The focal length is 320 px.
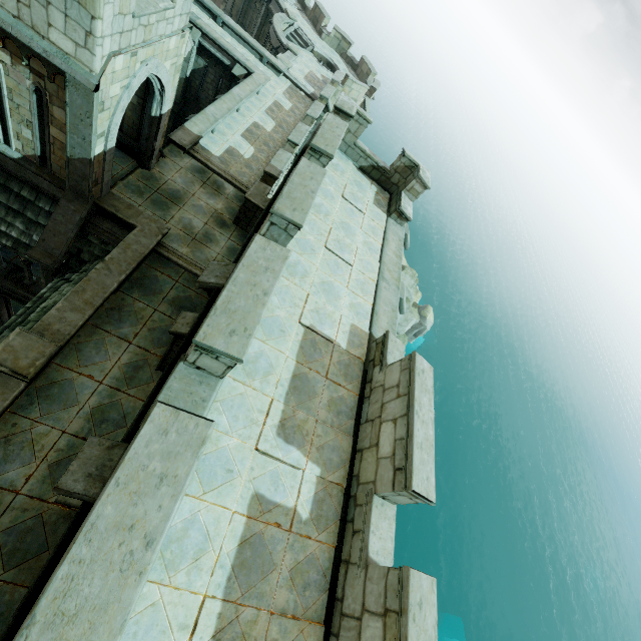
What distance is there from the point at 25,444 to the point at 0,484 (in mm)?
785

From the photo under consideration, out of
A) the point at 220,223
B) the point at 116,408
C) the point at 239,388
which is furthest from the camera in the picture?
the point at 220,223

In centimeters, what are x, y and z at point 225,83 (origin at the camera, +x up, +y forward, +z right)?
(1527, 2066, -610)

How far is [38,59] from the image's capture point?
6.98 m

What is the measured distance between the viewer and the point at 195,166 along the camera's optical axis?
13516 mm

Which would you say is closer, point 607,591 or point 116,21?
point 116,21

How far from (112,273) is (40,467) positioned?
193 inches

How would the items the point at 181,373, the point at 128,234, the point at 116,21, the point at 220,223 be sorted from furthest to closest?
the point at 220,223
the point at 128,234
the point at 116,21
the point at 181,373

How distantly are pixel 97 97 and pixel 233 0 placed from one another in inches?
1394

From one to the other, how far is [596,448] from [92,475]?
10839cm

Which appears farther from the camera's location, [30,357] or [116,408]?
[116,408]

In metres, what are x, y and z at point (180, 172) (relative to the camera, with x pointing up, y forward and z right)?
(5.94, 12.89, -5.62)

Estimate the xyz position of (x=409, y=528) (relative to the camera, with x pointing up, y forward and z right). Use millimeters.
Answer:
(-31591, 48719, 13474)

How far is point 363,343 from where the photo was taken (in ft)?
24.0

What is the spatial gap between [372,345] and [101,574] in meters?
5.84

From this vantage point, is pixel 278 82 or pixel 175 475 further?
pixel 278 82

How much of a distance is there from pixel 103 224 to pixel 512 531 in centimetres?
6571

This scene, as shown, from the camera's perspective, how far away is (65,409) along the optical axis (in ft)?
24.8

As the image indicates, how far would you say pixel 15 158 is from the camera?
8930 mm

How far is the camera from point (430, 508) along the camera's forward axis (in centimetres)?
5016

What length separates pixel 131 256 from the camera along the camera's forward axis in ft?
31.1

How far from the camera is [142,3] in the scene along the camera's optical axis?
23.4 ft

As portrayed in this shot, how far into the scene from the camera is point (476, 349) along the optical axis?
6781 cm
